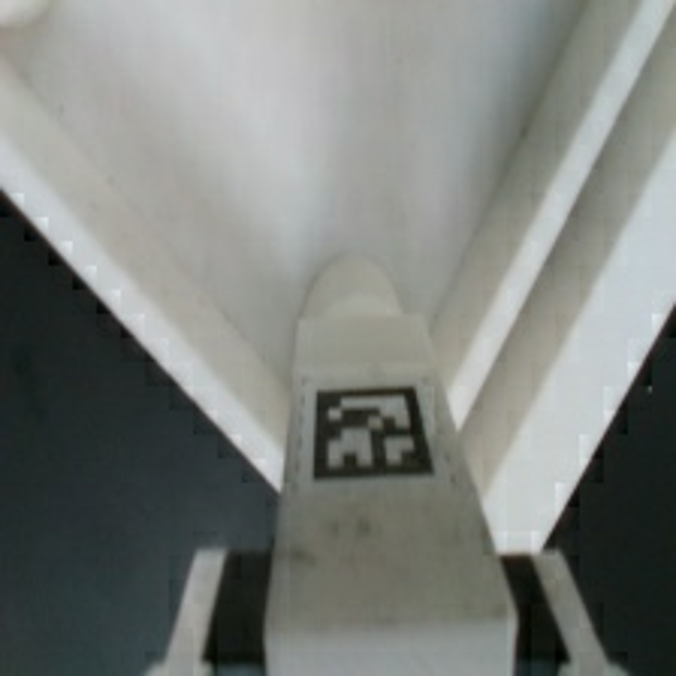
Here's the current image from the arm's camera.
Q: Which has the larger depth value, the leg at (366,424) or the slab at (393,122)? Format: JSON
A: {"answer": "slab"}
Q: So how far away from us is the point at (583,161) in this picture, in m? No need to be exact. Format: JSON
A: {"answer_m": 0.12}
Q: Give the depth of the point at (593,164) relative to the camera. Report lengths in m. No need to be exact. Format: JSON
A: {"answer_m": 0.12}
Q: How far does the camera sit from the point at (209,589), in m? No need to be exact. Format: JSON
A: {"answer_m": 0.07}
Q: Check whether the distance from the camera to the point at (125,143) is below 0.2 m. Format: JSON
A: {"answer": true}
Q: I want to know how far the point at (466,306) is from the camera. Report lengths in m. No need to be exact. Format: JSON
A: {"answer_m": 0.14}
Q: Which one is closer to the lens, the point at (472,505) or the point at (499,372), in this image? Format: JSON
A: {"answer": "point at (472,505)"}
